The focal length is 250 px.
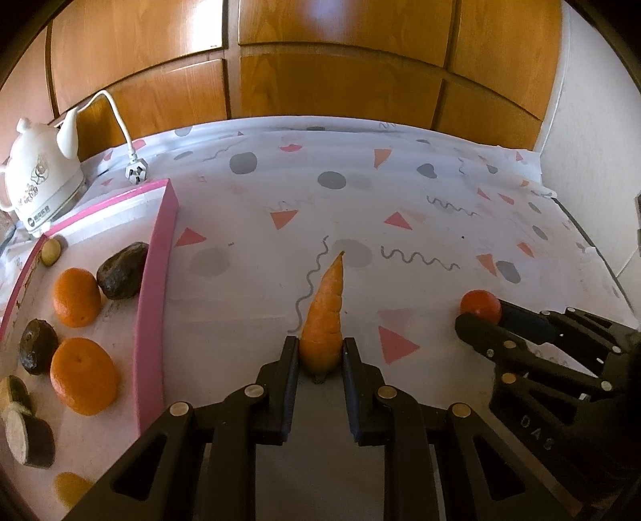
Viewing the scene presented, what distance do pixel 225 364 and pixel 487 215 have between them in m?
0.315

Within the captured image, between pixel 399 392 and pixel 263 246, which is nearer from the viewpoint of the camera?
pixel 399 392

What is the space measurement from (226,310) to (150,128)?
400 millimetres

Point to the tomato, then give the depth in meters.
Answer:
(480, 305), 0.132 meters

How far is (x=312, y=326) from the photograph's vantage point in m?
0.114

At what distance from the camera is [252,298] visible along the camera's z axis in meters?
0.147

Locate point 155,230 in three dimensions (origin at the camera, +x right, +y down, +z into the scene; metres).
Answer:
(-0.106, -0.031, 0.132)

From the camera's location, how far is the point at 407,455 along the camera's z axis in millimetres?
47

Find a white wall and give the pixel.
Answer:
(592, 160)

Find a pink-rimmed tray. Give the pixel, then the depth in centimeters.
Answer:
[154,292], 11.8 centimeters

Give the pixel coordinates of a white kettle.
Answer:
[41, 176]

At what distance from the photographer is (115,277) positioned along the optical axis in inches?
4.38

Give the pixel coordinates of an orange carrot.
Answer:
(325, 316)

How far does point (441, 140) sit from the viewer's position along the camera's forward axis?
1.240 feet

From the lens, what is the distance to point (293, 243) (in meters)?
0.182

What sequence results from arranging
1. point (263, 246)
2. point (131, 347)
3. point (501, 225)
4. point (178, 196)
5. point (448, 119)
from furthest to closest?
point (448, 119) > point (501, 225) > point (178, 196) > point (263, 246) > point (131, 347)

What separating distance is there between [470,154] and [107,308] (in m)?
0.580

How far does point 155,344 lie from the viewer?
4.08 inches

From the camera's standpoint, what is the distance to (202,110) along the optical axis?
30.4cm

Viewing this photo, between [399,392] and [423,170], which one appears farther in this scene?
[423,170]

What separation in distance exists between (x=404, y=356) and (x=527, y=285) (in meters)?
0.166

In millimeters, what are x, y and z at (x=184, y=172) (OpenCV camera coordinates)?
(-152, -121, 230)
